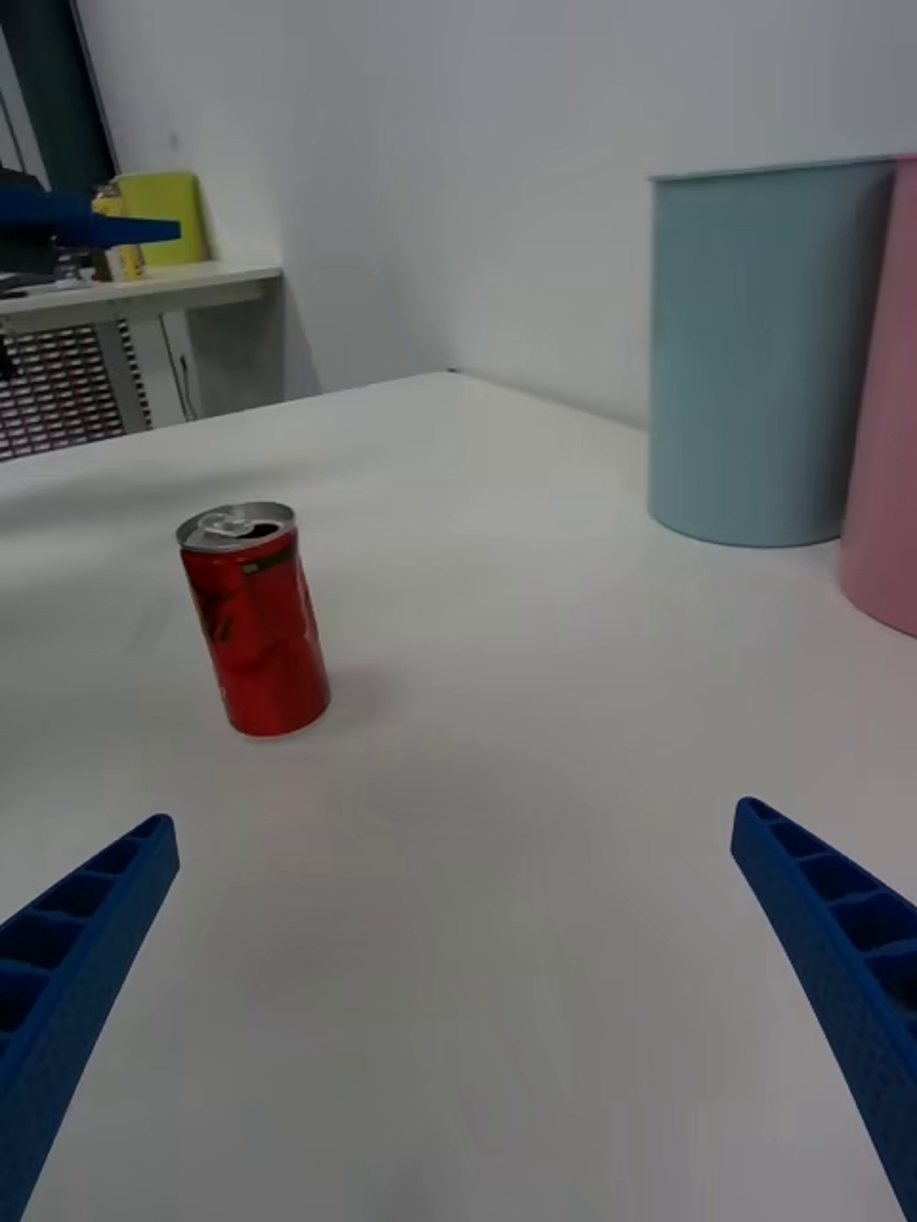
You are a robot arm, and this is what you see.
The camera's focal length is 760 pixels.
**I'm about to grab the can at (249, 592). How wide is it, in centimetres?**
4.8 centimetres.

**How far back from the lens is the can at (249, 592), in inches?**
12.5 inches.

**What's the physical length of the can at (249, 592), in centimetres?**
11.0 centimetres.

